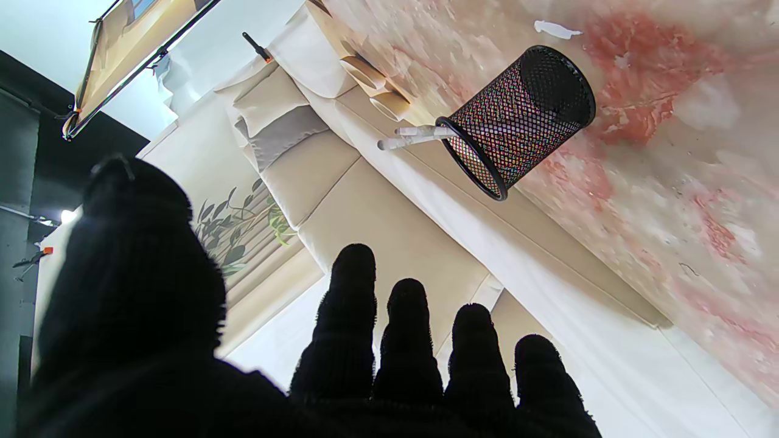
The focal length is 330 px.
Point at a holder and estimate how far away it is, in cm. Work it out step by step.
Position in the image: (518, 118)
Opposite edges: (489, 83), (550, 152)
Apparent span = √((550 − 489)² + (152 − 83)²) = 92 px
Actual span ≈ 7.8 cm
Distance = focal length × actual span / apparent span = 330 × 7.8 / 92 = 28.0 cm
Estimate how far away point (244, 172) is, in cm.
85.0
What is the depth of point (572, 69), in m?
0.246
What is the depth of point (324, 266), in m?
0.634
